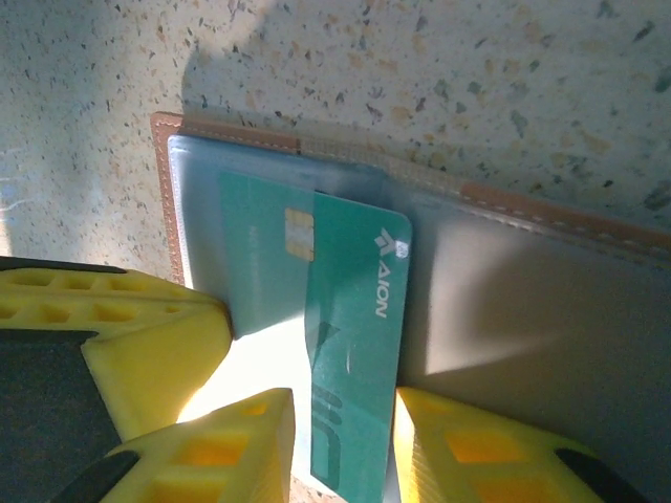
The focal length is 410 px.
Need depth of the point at (309, 99) from the camera. (Unit: cm) Digits only. -> 9.3
Next, the distance between the point at (30, 183) and the point at (375, 119). (Unit: cm) Digits only. -> 23.5
Which is closer to the camera if you compare the point at (460, 292) and the point at (30, 183)? -> point at (460, 292)
How far does the camera sit from the point at (171, 25)? (Unit: cm) Digits only. -> 11.5
What depth does the camera see the point at (375, 119) at? (Unit: cm) Digits only. -> 8.5
In this picture, how far from the camera is the point at (446, 182)? (Unit: cm) Digits only. -> 7.9
The point at (460, 292) to the point at (309, 99), how far? (Unit: cm) Digits only. -> 5.4
dist the point at (446, 182) to the point at (137, 421)? (Unit: cm) Digits only. -> 8.6
